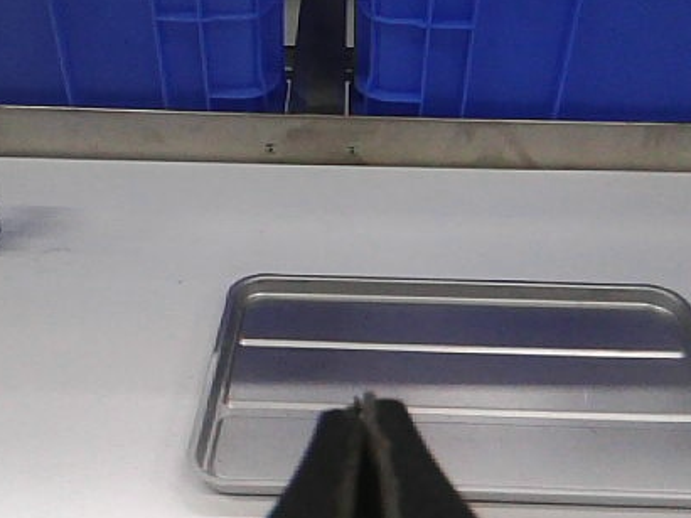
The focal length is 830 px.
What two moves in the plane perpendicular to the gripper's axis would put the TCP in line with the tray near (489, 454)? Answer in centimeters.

5.4 centimeters right; 13.3 centimeters down.

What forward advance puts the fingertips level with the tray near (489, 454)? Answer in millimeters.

Roughly 194 millimeters.

